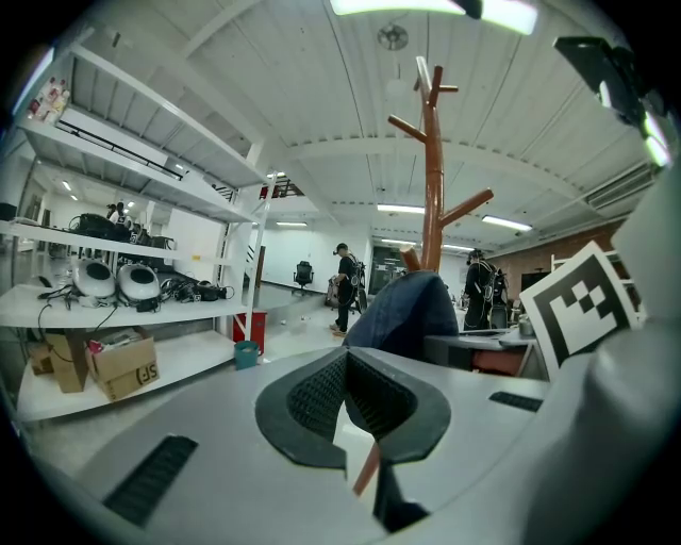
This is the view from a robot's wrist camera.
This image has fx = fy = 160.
Q: What depth would a depth sensor at the camera report for the cap at (399,315)?
(A) 0.08 meters
(B) 0.14 meters
A: (B)
Q: What depth would a depth sensor at the camera report for the surface at (199,335)?
(A) 0.61 meters
(B) 2.72 meters
(C) 1.29 meters
A: (C)
Q: What depth would a depth sensor at the camera report for the surface at (268,354)?
(A) 6.79 meters
(B) 1.67 meters
(C) 0.83 meters
(D) 3.37 meters
A: (B)
Q: What depth would a depth sensor at the camera report for the surface at (433,147)?
(A) 0.09 meters
(B) 0.14 meters
(C) 0.22 meters
(D) 0.33 meters
A: (C)
Q: What depth would a depth sensor at the camera report for the surface at (320,250)?
(A) 6.86 meters
(B) 2.08 meters
(C) 4.61 meters
(D) 3.10 meters
A: (C)
Q: What depth would a depth sensor at the camera report for the surface at (219,326)?
(A) 1.55 meters
(B) 2.52 meters
(C) 0.96 meters
A: (A)
Q: If you measured straight from the cap at (399,315) to the surface at (268,354) with a ruler, what would you get?
(A) 1.35 meters
(B) 2.02 meters
A: (B)
Q: Depth estimate for the surface at (287,134), please.
(A) 1.82 meters
(B) 3.17 meters
A: (A)
